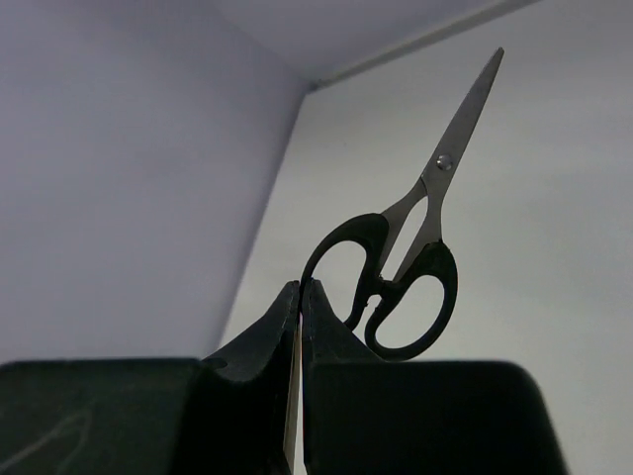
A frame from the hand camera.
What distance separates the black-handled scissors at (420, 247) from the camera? about 0.14 m
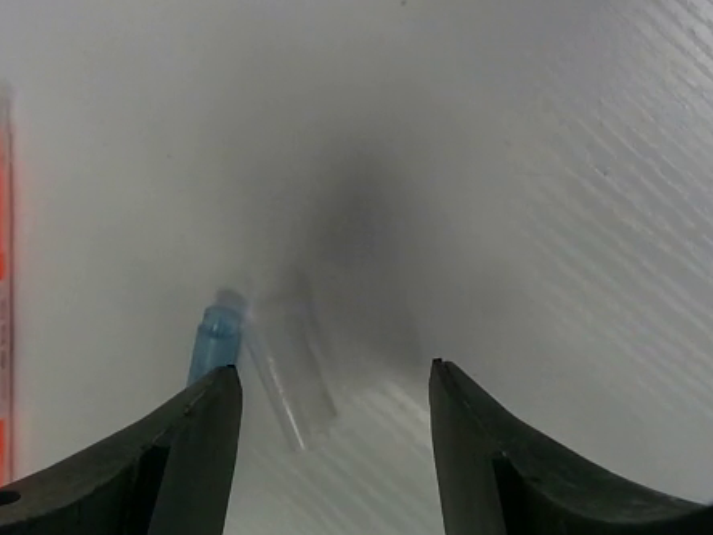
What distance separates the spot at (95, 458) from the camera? about 0.09 m
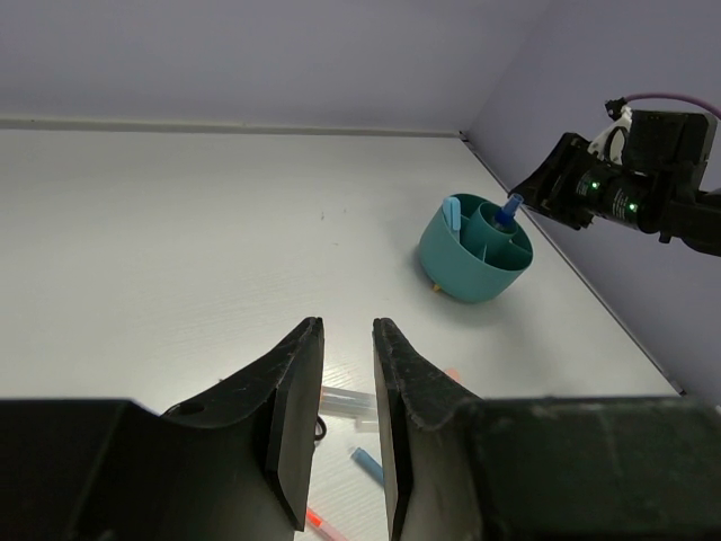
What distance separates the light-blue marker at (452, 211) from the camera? about 0.59 m
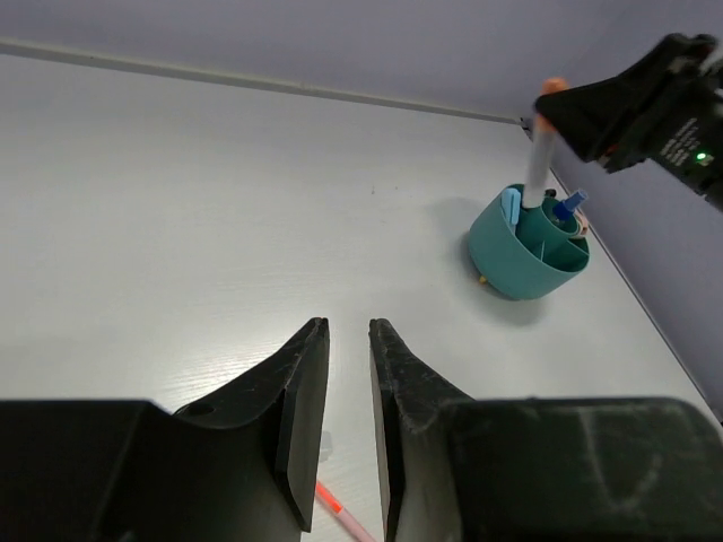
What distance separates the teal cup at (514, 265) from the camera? about 0.55 m
